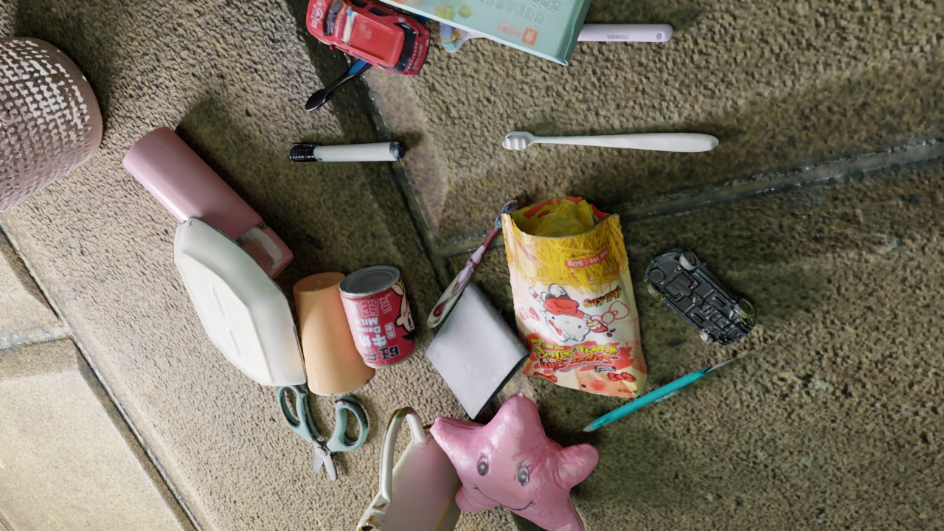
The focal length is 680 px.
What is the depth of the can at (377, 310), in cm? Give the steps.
Opposite edges: (365, 267), (393, 364)
Actual span across the view ~ 10.7 cm
Apparent span = sqrt((393 - 365)**2 + (364 - 267)**2) = 101 px
Distance = focal length * actual span / apparent span = 680 * 10.7 / 101 = 72.0 cm
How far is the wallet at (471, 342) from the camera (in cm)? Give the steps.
Opposite edges: (469, 282), (474, 418)
Actual span across the view ~ 14.2 cm
Apparent span = sqrt((474 - 469)**2 + (418 - 282)**2) = 136 px
Distance = focal length * actual span / apparent span = 680 * 14.2 / 136 = 71.0 cm
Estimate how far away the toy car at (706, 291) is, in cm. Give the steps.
Opposite edges: (655, 256), (744, 336)
Actual span across the view ~ 10.4 cm
Apparent span = sqrt((744 - 655)**2 + (336 - 256)**2) = 120 px
Distance = focal length * actual span / apparent span = 680 * 10.4 / 120 = 58.9 cm
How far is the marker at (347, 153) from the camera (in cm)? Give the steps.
Opposite edges: (289, 152), (405, 151)
Actual span across the view ~ 11.5 cm
Apparent span = sqrt((405 - 289)**2 + (152 - 151)**2) = 116 px
Distance = focal length * actual span / apparent span = 680 * 11.5 / 116 = 67.4 cm
